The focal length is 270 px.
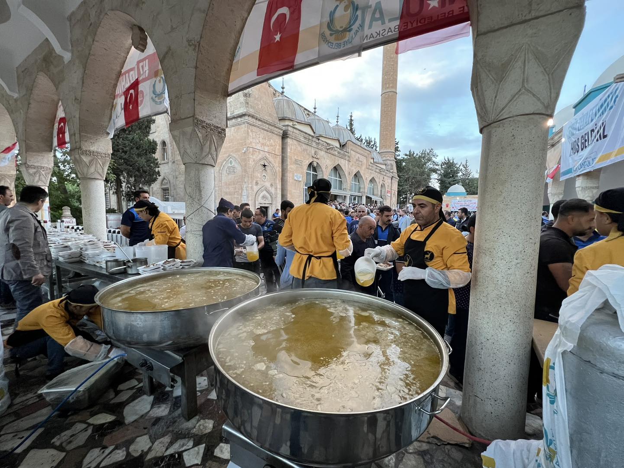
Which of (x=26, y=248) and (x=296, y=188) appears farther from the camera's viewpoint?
(x=296, y=188)

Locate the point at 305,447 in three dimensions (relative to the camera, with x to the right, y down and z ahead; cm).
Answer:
(-2, 81, 101)

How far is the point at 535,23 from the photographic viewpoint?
6.07 feet

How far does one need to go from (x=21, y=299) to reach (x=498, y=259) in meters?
5.85

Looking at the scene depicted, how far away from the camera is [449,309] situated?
8.62 feet

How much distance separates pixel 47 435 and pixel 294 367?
2479 mm

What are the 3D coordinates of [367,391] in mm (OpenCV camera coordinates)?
(260, 736, 1247)

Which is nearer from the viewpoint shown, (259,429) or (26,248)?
(259,429)

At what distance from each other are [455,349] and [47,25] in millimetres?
9765

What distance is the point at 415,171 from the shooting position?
47231mm

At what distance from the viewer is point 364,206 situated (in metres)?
10.9

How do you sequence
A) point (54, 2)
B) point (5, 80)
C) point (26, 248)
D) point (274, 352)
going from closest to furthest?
point (274, 352)
point (26, 248)
point (54, 2)
point (5, 80)

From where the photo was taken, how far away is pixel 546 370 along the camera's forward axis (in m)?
1.21

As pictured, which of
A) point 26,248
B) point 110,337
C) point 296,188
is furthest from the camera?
point 296,188

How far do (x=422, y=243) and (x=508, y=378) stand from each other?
1.25 meters

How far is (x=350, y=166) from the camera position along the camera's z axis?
31.1 m

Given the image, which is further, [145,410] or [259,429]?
[145,410]

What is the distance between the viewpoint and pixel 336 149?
28.0 m

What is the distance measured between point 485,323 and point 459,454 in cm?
104

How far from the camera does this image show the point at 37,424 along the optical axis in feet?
7.68

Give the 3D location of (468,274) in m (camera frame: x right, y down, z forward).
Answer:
(1.38, 0.36, 2.35)

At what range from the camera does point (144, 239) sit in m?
5.34

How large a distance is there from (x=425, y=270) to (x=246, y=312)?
5.26 feet
